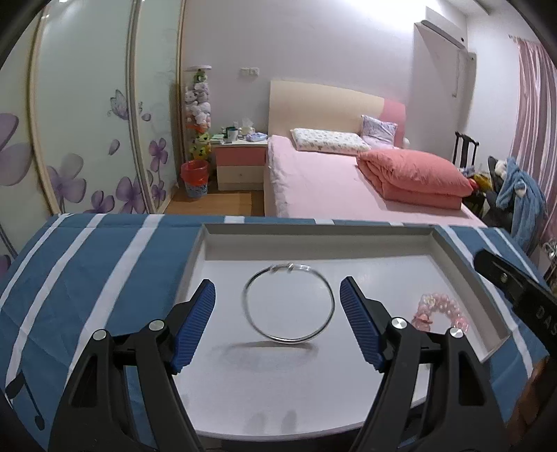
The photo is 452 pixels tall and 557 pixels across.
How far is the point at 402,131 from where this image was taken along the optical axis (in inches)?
75.64

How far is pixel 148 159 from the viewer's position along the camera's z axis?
1.310 metres

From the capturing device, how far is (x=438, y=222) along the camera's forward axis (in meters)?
0.949

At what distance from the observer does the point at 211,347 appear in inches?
5.99

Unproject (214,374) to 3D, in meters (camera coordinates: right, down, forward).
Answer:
(-0.049, 0.116, 0.132)

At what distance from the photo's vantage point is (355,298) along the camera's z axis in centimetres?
9.0

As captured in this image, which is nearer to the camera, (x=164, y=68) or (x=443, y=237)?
(x=443, y=237)

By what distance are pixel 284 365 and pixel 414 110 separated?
8.998 feet

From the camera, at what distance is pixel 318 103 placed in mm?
1787

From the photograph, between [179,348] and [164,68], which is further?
[164,68]

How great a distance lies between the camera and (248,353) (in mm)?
152

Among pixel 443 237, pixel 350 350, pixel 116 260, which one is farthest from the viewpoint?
pixel 443 237

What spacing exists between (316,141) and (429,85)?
5.906ft

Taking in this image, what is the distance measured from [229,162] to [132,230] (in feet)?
5.399

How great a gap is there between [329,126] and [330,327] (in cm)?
208.7

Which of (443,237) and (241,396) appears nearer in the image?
(241,396)

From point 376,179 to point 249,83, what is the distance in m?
1.457

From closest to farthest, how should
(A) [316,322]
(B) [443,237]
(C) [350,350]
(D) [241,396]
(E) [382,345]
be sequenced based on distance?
(E) [382,345] → (D) [241,396] → (C) [350,350] → (A) [316,322] → (B) [443,237]

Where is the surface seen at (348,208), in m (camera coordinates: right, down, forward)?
(0.335, -0.082, 0.975)

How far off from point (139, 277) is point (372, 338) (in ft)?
0.776

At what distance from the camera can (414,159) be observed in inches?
41.00

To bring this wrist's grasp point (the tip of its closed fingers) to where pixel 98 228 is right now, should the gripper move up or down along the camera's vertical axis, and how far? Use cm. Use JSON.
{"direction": "up", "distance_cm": 3.0}

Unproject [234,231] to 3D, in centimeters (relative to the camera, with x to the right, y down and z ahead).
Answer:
(-5.0, 0.7, 24.3)

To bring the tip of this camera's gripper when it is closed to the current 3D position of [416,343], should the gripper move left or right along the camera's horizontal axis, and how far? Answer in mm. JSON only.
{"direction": "right", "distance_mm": 49}

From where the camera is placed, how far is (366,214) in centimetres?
94.8

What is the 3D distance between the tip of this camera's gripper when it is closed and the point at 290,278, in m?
0.095

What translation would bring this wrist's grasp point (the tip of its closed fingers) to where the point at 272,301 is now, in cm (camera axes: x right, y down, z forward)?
(-0.5, 3.8, 6.6)
